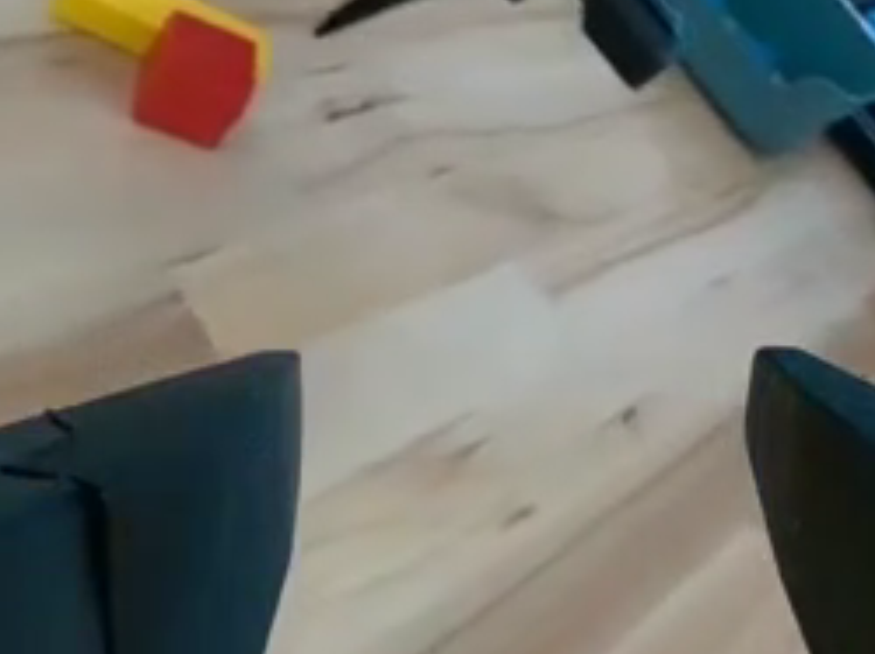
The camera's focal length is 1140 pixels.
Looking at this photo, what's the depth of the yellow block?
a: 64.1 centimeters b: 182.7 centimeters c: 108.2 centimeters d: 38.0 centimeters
d: 38.0 centimeters
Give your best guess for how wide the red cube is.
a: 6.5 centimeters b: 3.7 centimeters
b: 3.7 centimeters
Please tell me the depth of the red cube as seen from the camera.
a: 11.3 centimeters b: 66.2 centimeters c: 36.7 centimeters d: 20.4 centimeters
c: 36.7 centimeters
